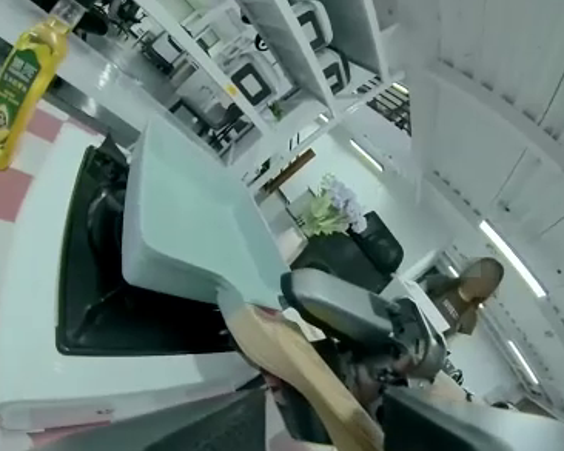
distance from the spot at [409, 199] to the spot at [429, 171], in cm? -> 91.7 cm
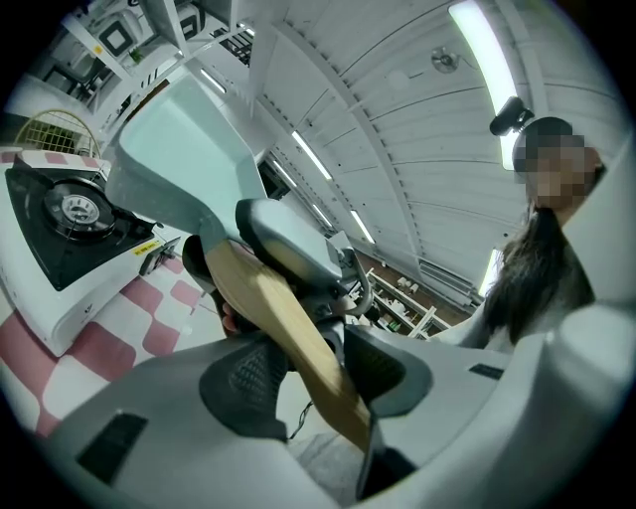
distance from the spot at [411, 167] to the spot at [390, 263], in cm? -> 277.3 cm
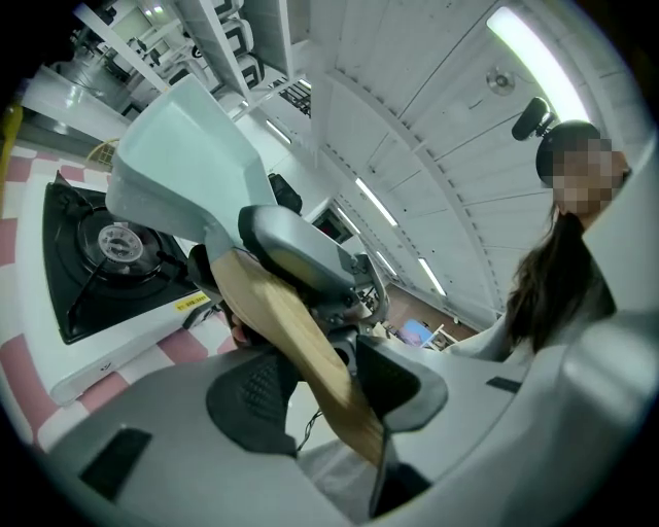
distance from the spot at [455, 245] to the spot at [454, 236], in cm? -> 23.1 cm
